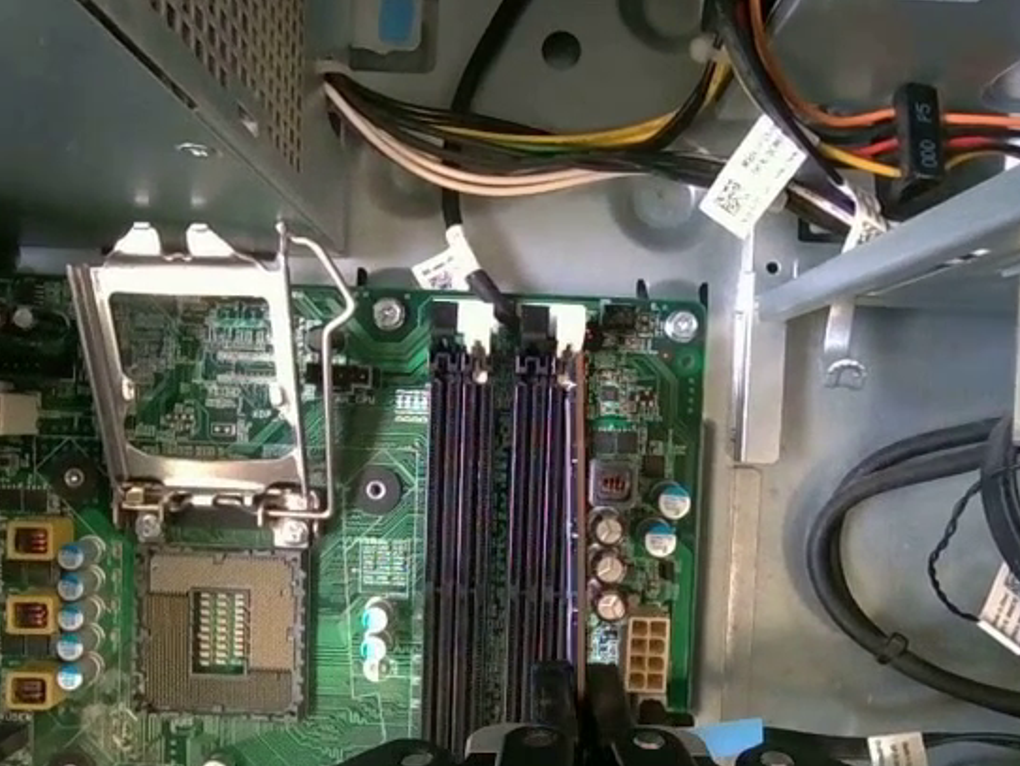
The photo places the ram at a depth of 6.9 inches.
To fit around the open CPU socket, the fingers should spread 1.6 inches.
